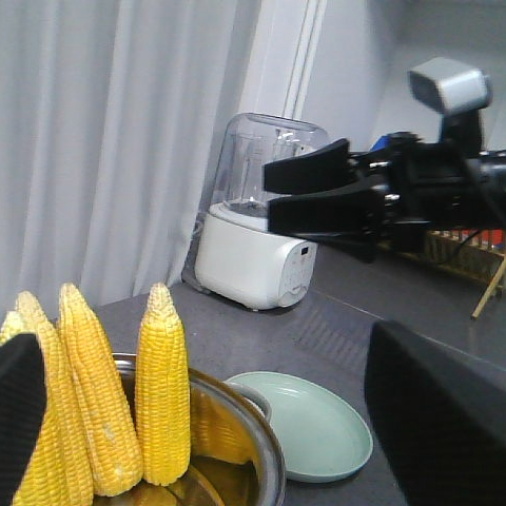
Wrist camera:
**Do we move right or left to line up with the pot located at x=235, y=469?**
right

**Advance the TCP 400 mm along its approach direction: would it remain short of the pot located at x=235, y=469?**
no

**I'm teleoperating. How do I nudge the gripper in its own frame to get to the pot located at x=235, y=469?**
right: 33 mm / down: 285 mm / forward: 245 mm

